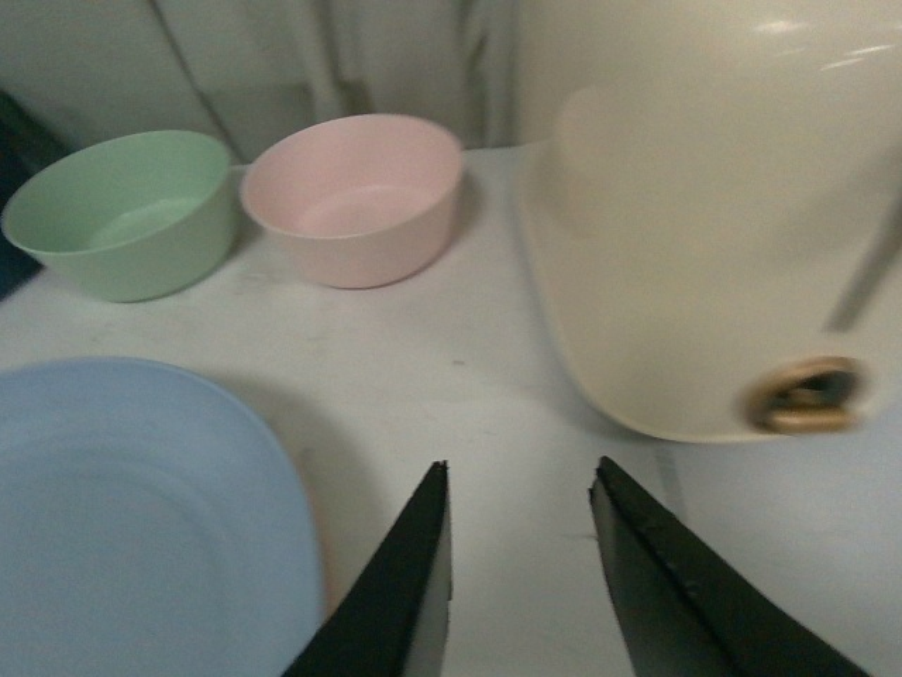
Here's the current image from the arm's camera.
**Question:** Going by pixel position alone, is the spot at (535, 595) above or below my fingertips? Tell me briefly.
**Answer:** The spot at (535, 595) appears below the fingertips in the image.

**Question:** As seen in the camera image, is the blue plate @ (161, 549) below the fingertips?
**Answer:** Yes.

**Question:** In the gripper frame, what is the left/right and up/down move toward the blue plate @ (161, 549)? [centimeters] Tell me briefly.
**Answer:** Shift 12.0 centimeters left and 10.5 centimeters down.

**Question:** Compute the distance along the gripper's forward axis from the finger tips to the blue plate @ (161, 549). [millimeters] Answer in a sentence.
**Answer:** Only counting the approach direction, the blue plate @ (161, 549) is forward of the fingertip plane by 70 millimeters.

